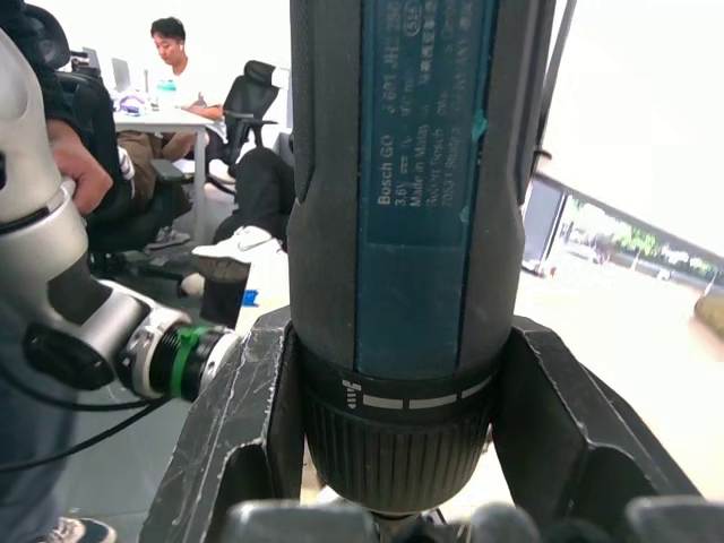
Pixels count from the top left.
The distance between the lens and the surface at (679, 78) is 90.6 cm.
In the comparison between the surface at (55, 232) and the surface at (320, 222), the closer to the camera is the surface at (320, 222).
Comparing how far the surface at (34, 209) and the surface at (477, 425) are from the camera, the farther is the surface at (34, 209).
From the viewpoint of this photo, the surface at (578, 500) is 6.0 cm away.
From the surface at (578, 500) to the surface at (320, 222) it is 5.3 cm.
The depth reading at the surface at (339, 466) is 8.0 cm.
